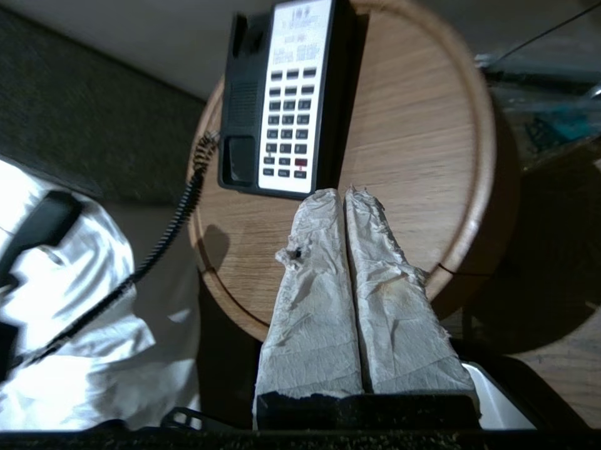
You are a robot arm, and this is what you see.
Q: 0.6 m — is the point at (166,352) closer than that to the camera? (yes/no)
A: no
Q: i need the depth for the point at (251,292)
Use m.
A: Estimated at 0.484 m.
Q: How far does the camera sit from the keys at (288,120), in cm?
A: I'd estimate 41.4 cm.
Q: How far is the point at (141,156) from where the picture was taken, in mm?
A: The point at (141,156) sits about 796 mm away.
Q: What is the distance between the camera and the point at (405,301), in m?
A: Around 0.082 m.
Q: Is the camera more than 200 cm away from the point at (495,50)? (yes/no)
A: no
